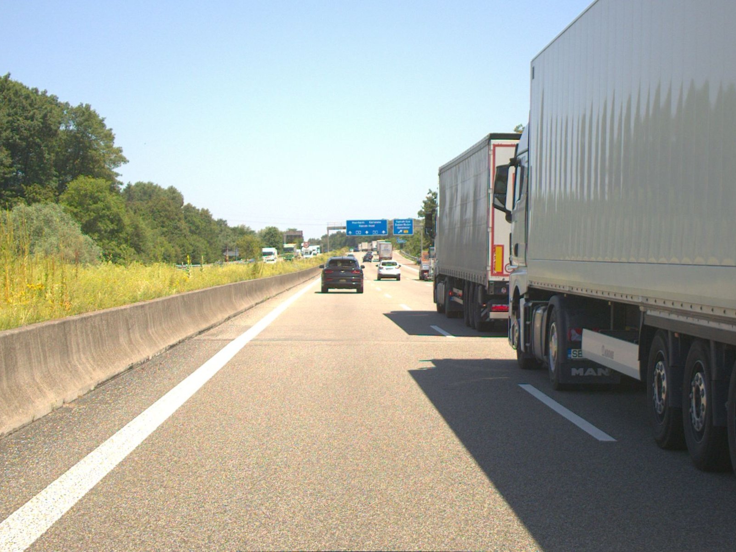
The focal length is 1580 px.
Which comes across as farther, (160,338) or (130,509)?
(160,338)

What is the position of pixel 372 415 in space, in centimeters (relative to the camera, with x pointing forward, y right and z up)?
(1540, 4, -135)

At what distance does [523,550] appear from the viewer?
27.1ft

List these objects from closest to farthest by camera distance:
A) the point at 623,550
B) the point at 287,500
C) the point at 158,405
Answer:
the point at 623,550, the point at 287,500, the point at 158,405

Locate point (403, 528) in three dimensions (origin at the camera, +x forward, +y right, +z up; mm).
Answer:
(8973, 199, -1426)

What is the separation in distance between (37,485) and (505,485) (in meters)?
3.12

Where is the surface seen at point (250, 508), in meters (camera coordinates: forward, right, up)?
(9.55, -0.71, -1.40)

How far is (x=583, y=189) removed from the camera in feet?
55.9

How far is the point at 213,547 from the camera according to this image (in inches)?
326

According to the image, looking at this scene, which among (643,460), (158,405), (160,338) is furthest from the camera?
(160,338)

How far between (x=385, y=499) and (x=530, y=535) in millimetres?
1558

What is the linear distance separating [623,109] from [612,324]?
2806mm

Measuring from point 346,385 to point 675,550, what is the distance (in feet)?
34.7

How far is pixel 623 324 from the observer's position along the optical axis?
16480 mm

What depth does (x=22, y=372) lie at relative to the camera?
1430cm

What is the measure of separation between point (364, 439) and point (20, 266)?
28.7 feet

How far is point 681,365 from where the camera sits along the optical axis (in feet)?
40.0

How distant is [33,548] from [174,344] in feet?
55.7

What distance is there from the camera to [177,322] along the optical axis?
1065 inches

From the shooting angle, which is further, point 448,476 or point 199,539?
point 448,476

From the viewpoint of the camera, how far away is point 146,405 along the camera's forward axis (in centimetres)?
1629

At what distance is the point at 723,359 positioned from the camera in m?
10.8

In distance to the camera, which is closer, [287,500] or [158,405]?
[287,500]
